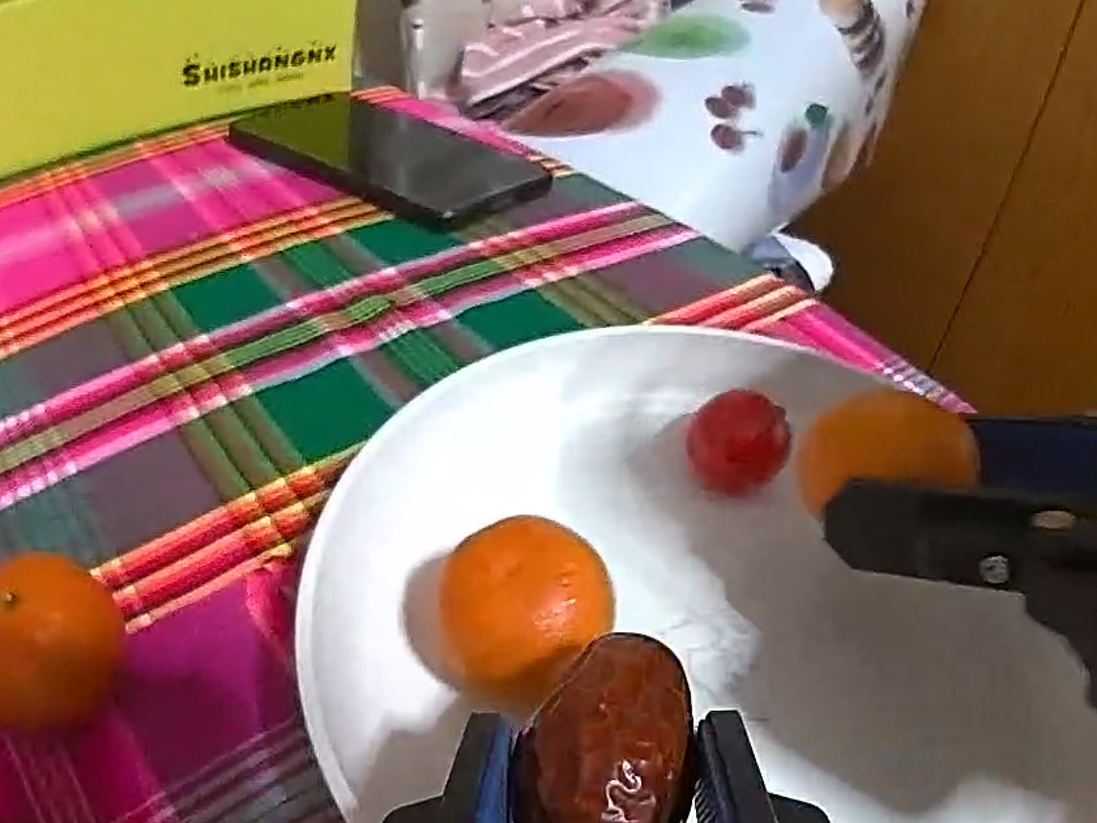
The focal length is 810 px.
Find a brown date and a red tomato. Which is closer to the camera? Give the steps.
Brown date: at (598, 792), depth ≈ 10.5 cm
Red tomato: at (735, 433), depth ≈ 20.4 cm
Comparison: 10.5 < 20.4
Closer: brown date
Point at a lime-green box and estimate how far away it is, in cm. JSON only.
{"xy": [47, 25], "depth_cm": 26.2}
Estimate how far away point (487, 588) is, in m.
0.145
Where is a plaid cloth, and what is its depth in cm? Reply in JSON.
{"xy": [133, 361], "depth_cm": 21.8}
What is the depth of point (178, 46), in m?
0.322
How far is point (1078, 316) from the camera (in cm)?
78.3
